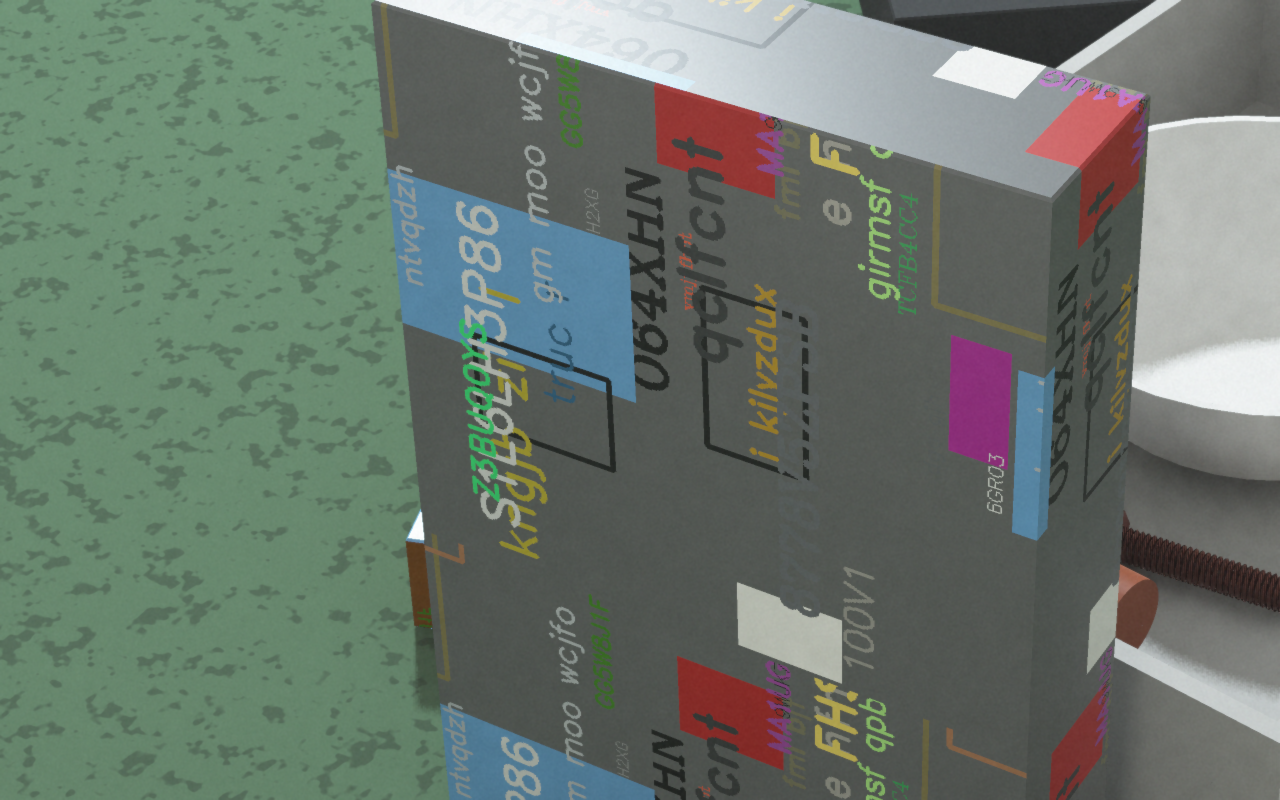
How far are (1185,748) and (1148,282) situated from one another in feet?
0.929

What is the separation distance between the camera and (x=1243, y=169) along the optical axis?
117.6 cm

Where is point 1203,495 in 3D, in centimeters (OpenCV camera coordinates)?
(18.8, 3.2, 109.9)

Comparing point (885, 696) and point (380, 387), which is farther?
point (380, 387)

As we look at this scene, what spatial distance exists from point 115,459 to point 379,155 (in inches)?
8.14

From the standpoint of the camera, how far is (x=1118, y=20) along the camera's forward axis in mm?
1274

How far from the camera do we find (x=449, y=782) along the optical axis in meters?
0.977

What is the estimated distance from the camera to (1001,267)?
754mm

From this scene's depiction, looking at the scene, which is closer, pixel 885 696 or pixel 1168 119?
pixel 885 696

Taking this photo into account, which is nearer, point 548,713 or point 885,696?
point 885,696

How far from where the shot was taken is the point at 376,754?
1017 millimetres

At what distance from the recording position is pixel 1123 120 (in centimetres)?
76.1

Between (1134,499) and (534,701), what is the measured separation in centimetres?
26.1

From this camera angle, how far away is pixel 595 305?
833mm

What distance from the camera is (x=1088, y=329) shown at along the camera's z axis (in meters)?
0.781

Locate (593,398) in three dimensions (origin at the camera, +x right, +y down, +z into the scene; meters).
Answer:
(-0.012, 0.000, 0.852)

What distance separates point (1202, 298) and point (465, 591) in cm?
36.4
